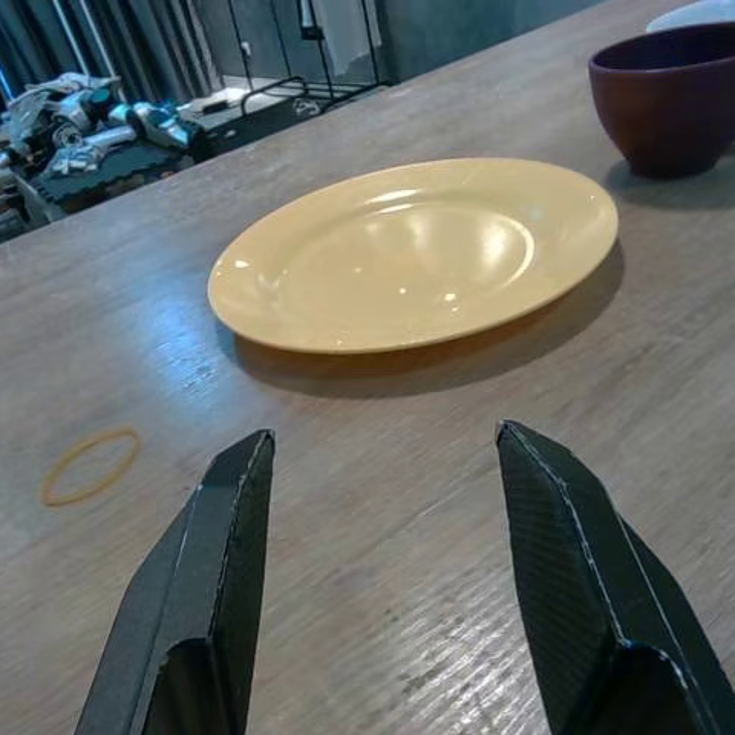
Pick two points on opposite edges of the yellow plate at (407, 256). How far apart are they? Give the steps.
Physical size: about 20.2 cm
Opposite edges: (208, 296), (615, 215)
Apparent size = sqrt((615 - 208)^2 + (296 - 215)^2) = 415 px
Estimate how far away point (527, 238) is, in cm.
31.9
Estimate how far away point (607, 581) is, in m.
0.071
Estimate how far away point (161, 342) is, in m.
0.332
